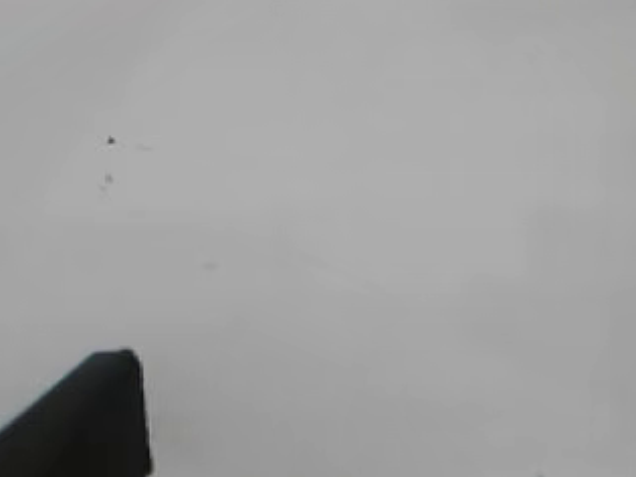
The surface at (x=618, y=393) is at a depth of 36.5 centimetres.
The straight-line distance between the surface at (x=400, y=296) and the surface at (x=374, y=184) is 5.2 centimetres.
The distance from the camera to the surface at (x=204, y=104) is 44.3 centimetres.
